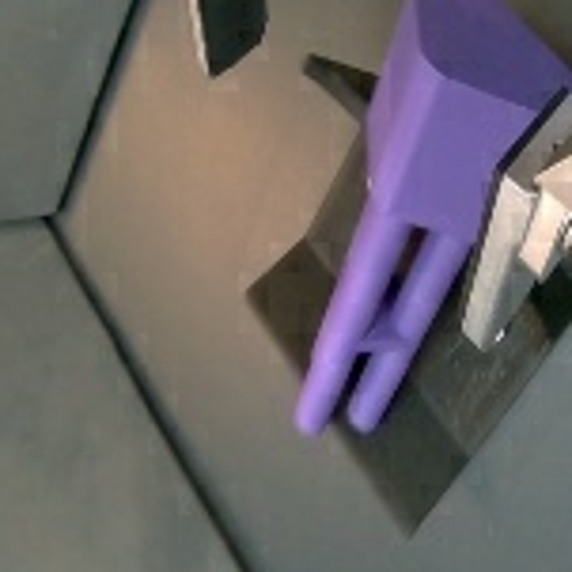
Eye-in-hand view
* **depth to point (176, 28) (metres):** 0.368
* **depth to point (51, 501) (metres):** 0.384
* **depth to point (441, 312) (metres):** 0.277
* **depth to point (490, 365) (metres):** 0.265
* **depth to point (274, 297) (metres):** 0.305
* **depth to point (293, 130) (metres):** 0.324
